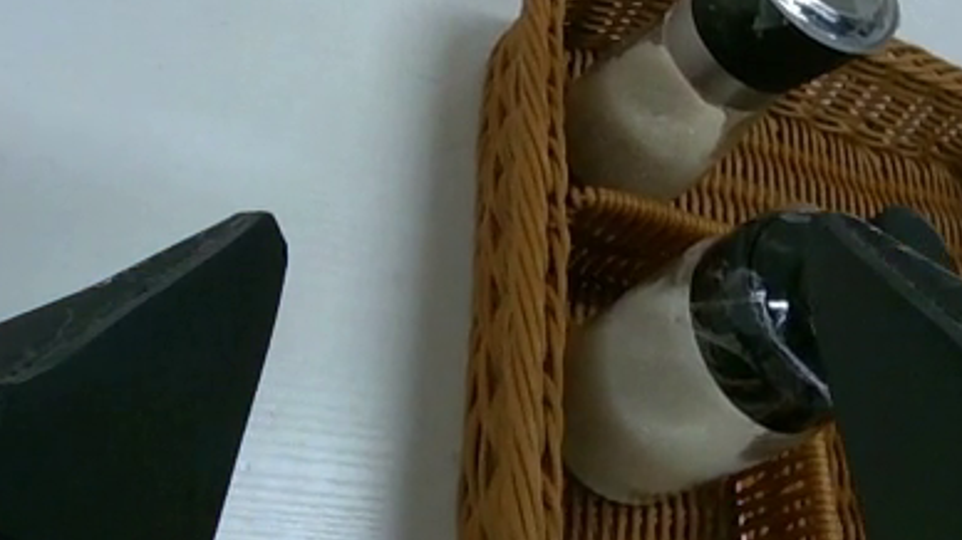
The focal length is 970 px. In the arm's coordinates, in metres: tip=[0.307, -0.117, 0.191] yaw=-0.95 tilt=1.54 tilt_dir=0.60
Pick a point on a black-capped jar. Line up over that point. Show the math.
Black-capped jar: pixel (688, 362)
Where the gripper would land: (249, 521)
Gap right in the image ≈ 0.091 m
Gap up in the image ≈ 0.032 m
Image right, in the arm's axes = (cos(yaw), sin(yaw)) = (cos(-0.95), sin(-0.95)) = (0.582, -0.813)
Image up, in the arm's axes = (-sin(yaw), cos(yaw)) = (0.813, 0.582)
Move = gap right × image right + gap up × image up = 0.091 × (0.582, -0.813) + 0.032 × (0.813, 0.582) = (0.079, -0.055) m
Goal = tip + move = (0.307, -0.117) + (0.079, -0.055) = (0.386, -0.172) m
Length of the move = √(0.079² + (-0.055)²) = 0.096 m
Lined up already (within 0.02 m)? 0.096 ≥ 0.02, so no
